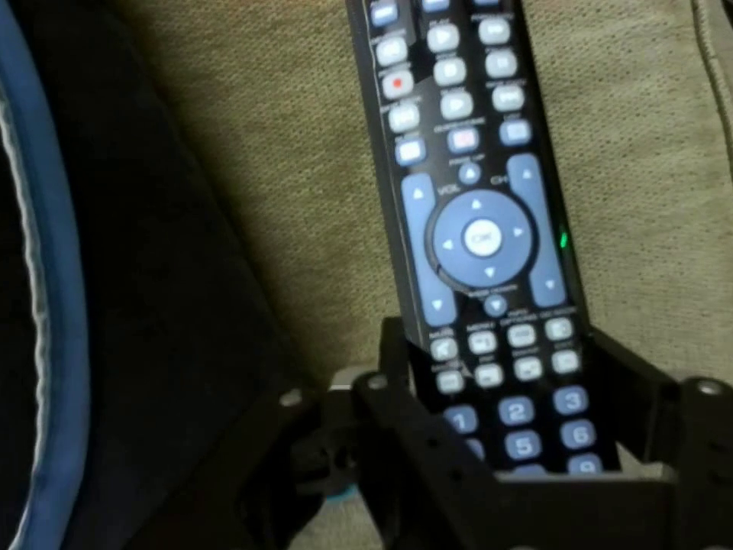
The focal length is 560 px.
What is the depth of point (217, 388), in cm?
23.3
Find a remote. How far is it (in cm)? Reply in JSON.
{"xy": [483, 236], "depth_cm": 15.4}
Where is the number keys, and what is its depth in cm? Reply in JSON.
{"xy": [521, 443], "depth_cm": 15.0}
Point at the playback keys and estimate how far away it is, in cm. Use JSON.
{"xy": [450, 72], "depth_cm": 15.7}
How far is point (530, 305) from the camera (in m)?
0.154
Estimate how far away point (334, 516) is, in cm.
34.8
